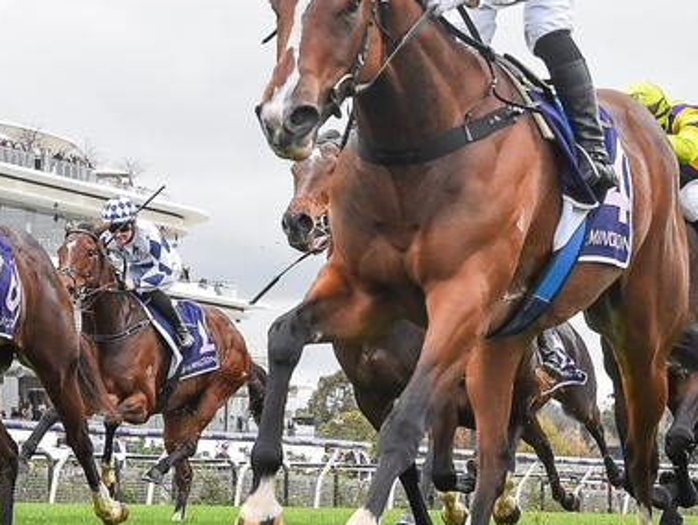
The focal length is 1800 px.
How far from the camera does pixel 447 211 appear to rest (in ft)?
21.1

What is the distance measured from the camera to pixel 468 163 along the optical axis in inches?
258

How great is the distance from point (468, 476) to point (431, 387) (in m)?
6.15

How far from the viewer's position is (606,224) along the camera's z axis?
7506 millimetres

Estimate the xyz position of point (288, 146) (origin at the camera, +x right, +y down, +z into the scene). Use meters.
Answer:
(-0.19, -0.37, 5.72)

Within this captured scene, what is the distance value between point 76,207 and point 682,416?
179 feet

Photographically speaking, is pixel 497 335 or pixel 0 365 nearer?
pixel 497 335

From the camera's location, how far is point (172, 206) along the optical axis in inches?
2773

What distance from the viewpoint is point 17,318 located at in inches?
460

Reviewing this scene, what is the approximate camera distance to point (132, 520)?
14639 mm

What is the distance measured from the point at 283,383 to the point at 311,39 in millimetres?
1319

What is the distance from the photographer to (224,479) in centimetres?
2447

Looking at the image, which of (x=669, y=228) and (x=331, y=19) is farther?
(x=669, y=228)

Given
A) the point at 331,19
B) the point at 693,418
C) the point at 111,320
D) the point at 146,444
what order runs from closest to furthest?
the point at 331,19, the point at 693,418, the point at 111,320, the point at 146,444

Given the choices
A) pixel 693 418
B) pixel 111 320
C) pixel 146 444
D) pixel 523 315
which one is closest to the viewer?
pixel 523 315

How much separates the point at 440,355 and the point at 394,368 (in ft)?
16.8

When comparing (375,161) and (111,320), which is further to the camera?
(111,320)

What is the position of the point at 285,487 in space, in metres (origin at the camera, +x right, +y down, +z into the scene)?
(-0.82, 2.88, 23.24)

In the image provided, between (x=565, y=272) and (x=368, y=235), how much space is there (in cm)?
114

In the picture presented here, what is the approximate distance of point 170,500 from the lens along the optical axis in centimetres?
2341

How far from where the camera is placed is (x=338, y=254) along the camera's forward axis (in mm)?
6603

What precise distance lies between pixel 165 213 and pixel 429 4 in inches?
2531

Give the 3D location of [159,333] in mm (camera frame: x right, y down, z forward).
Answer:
(-1775, 667, 16853)
